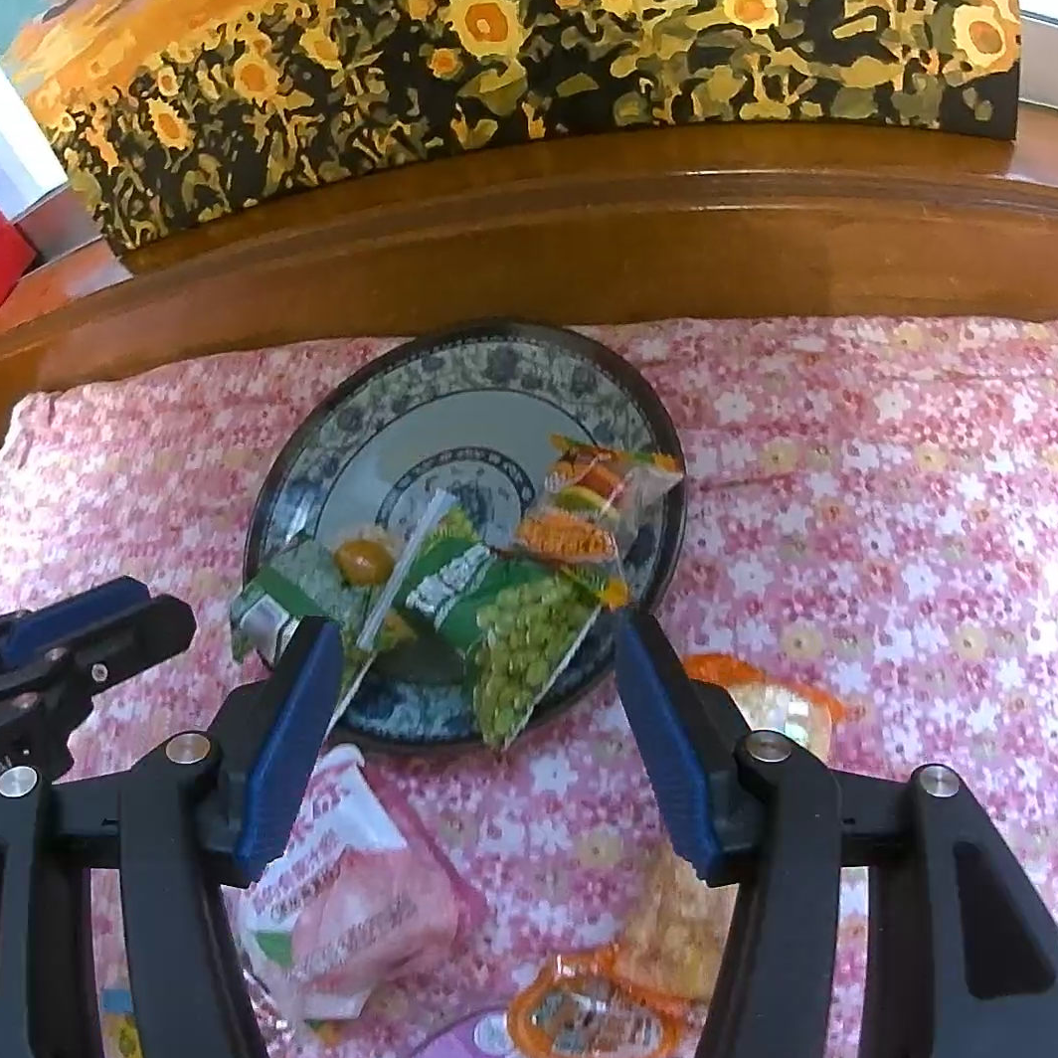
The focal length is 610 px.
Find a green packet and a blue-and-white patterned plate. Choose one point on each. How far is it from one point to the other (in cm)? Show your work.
Green packet: at (517, 617), depth ≈ 17.0 cm
Blue-and-white patterned plate: at (461, 411), depth ≈ 25.8 cm
Offset in the image plane ≈ 6.9 cm
Depth offset = 25.8 - 17.0 = 8.8 cm
Distance = √(offset in the image plane² + depth offset²) = √(6.9² + 8.8²) = 11.2 cm
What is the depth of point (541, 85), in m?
0.21
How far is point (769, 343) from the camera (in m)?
0.21
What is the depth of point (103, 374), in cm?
36.0
